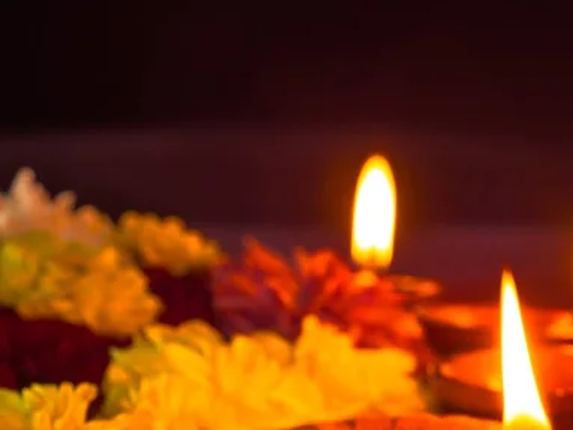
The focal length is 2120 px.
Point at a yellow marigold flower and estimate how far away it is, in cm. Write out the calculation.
Pixel: (247, 391)
Opposite edges: (106, 409), (412, 373)
Size in pixels = √((412 - 106)² + (409 - 373)²) = 308 px
Real size ≈ 8.0 cm
Depth = focal length × real size / size in pixels = 2120 × 8.0 / 308 = 55.1 cm
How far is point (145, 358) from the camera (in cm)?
55.2
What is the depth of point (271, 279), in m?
0.67
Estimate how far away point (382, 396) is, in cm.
59.0
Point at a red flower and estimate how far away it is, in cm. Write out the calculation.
Pixel: (311, 294)
Opposite edges: (213, 277), (419, 325)
Size in pixels = √((419 - 213)² + (325 - 277)²) = 212 px
Real size ≈ 6.7 cm
Depth = focal length × real size / size in pixels = 2120 × 6.7 / 212 = 67.0 cm
